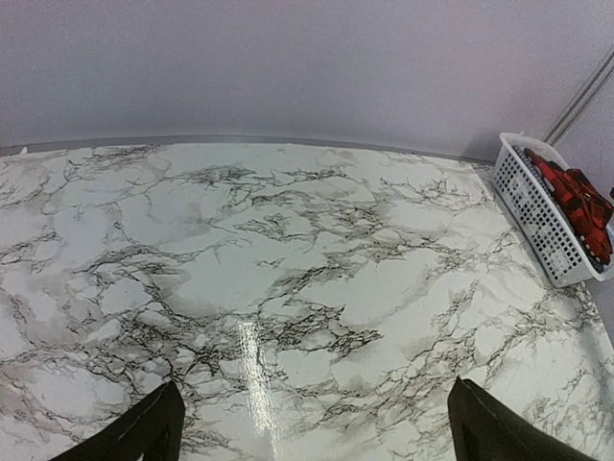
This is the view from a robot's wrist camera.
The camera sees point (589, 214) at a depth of 44.5 centimeters.
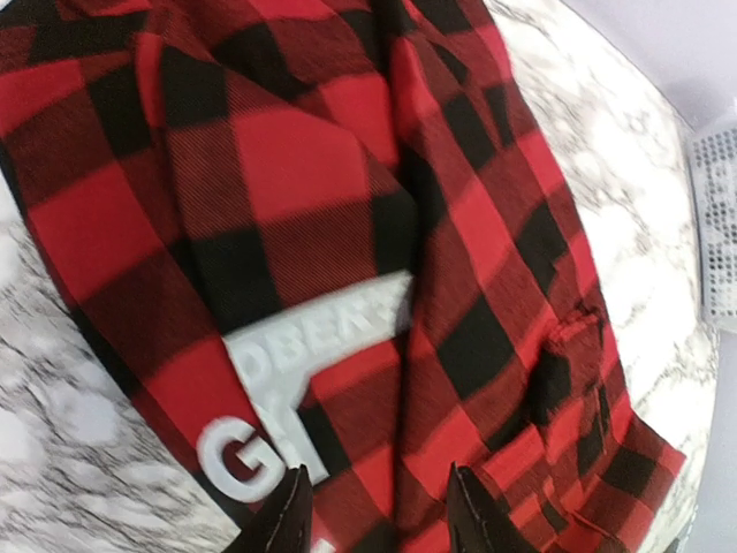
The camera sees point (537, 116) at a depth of 23.8 centimeters.
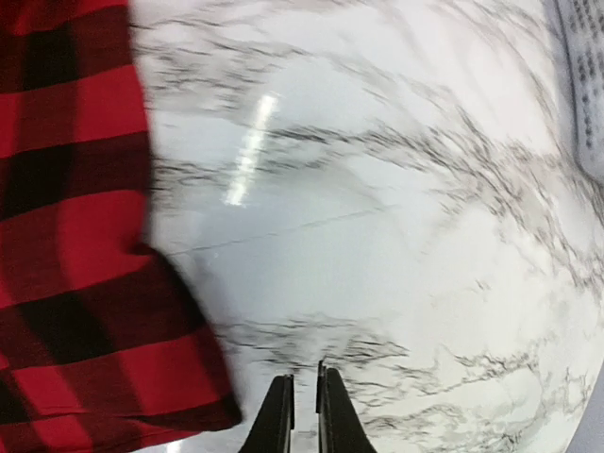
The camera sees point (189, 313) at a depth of 13.2 centimeters.
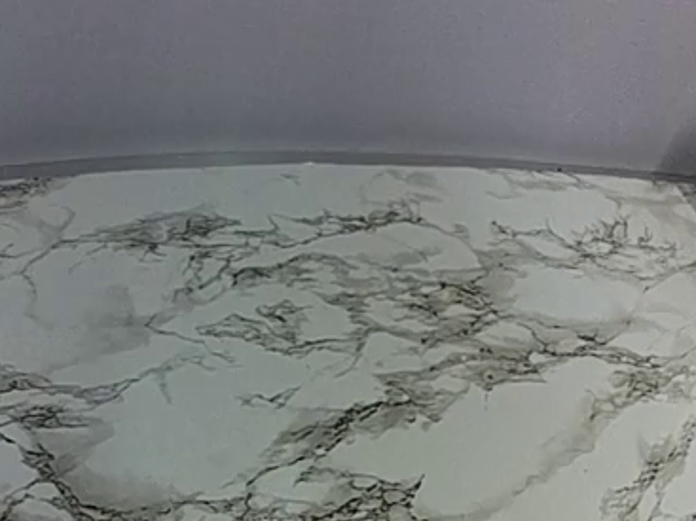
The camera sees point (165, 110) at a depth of 48.3 centimeters.
